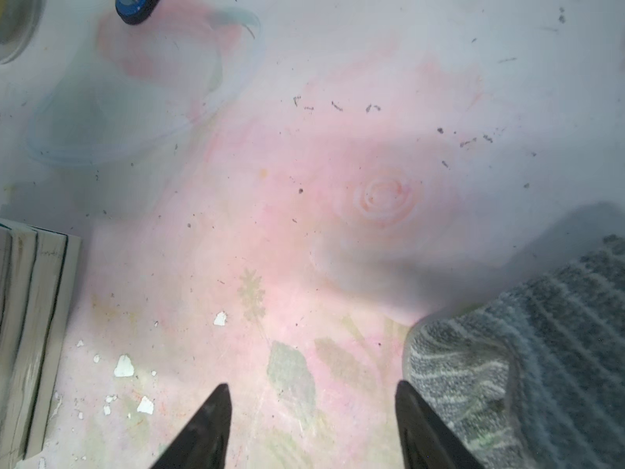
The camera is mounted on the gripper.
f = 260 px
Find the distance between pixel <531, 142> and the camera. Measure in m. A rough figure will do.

Estimated at 0.15 metres.

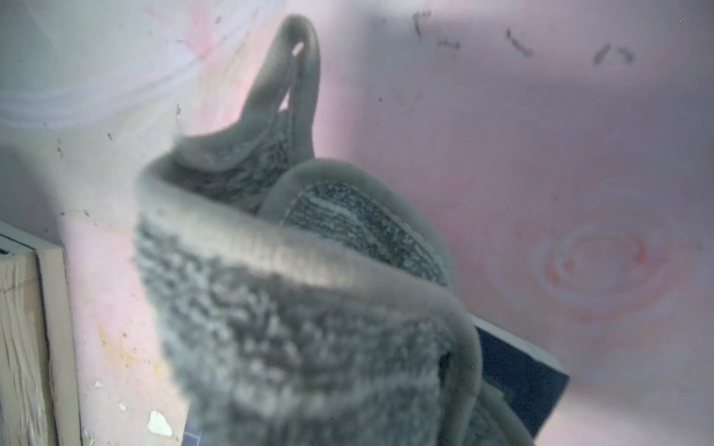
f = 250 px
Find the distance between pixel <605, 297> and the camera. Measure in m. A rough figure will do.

Estimated at 0.08 metres.

